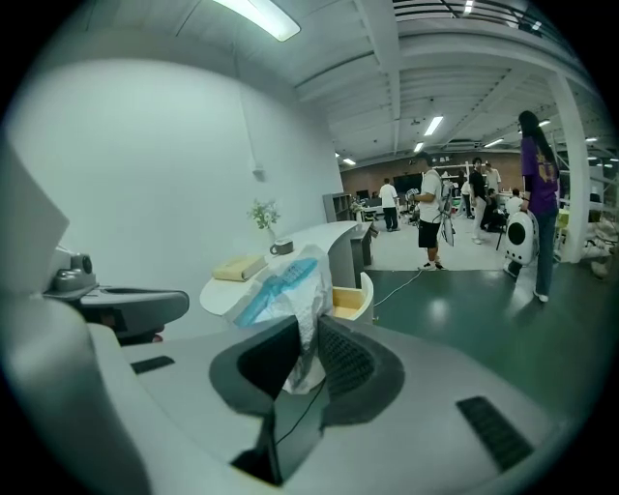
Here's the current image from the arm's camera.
- What's nearer the camera in this picture, the point at 386,238 or the point at 396,276? Use a full sentence.
- Of the point at 386,238 and the point at 396,276, nearest the camera position is the point at 396,276.
- Is the point at 396,251 less than 3m away from where the picture was taken? True or false?
- true
- Depth reading at the point at 328,141? Answer in a sentence.
- The camera's distance to the point at 328,141 comes out to 2.14m.
- Measured from the camera, is the point at 309,141 farther than the point at 192,184? True or false?
- true
- How far away does the point at 388,152 sit from the point where this was shot? Use a full sentence.
- Seen from the camera, the point at 388,152 lies at a depth of 4.17m.
